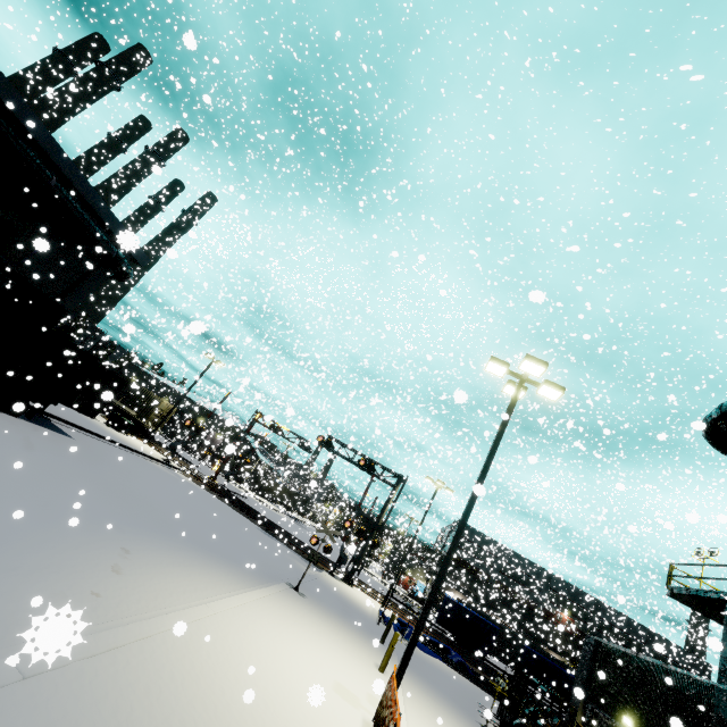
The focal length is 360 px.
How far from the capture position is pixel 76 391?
17422mm

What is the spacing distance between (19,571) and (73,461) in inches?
397

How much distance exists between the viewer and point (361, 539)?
90.3ft

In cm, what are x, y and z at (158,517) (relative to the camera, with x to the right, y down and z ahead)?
(-799, 600, 1416)

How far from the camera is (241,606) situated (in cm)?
974

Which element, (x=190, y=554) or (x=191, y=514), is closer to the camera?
(x=190, y=554)

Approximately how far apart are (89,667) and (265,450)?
258 feet

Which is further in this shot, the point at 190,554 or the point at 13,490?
the point at 190,554

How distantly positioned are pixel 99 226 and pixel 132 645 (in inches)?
953

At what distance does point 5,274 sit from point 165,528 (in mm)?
16670

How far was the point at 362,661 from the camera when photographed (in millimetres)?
11570

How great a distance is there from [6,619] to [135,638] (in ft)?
5.54

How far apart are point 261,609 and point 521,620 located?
6627cm

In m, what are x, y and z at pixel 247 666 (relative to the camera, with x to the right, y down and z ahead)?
(-2.23, 5.80, 6.96)

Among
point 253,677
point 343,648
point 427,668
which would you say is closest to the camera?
point 253,677

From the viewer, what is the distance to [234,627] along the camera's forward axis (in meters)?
8.23

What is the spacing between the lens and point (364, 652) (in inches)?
496

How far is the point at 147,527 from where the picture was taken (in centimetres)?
1215

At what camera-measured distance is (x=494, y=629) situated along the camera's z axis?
2478 cm

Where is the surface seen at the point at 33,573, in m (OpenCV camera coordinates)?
(-5.65, 3.59, 6.22)

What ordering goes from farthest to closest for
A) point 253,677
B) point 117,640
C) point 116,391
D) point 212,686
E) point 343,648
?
point 116,391, point 343,648, point 253,677, point 212,686, point 117,640

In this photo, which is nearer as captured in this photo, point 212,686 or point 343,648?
point 212,686

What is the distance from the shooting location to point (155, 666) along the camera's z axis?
5.35 meters
